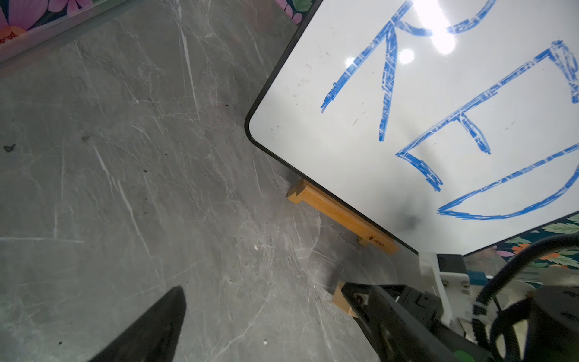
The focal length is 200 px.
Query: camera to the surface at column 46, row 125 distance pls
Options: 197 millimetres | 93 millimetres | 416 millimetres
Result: 197 millimetres
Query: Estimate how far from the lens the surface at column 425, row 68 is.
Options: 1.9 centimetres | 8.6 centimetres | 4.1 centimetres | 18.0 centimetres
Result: 18.0 centimetres
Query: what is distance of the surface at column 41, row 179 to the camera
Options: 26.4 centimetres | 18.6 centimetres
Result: 18.6 centimetres
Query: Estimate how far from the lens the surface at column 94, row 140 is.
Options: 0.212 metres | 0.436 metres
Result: 0.212 metres
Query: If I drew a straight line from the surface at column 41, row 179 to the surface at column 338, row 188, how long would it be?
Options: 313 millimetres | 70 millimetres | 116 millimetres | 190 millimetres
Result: 313 millimetres
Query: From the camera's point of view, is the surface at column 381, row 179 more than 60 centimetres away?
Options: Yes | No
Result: No
